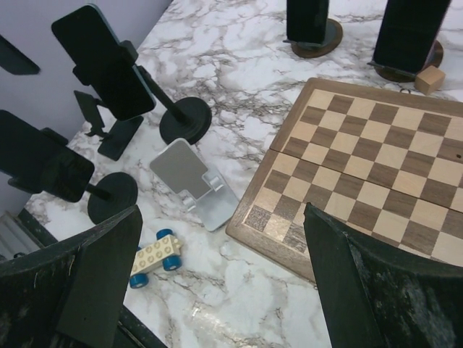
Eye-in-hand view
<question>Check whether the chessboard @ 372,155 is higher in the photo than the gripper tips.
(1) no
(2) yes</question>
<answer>(2) yes</answer>
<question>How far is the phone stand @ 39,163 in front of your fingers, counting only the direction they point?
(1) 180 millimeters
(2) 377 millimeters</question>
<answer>(1) 180 millimeters</answer>
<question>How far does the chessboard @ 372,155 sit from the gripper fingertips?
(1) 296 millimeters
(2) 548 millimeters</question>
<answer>(1) 296 millimeters</answer>
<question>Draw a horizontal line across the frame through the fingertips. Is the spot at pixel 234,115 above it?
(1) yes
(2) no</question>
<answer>(1) yes</answer>
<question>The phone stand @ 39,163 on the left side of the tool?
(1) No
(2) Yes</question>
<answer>(2) Yes</answer>
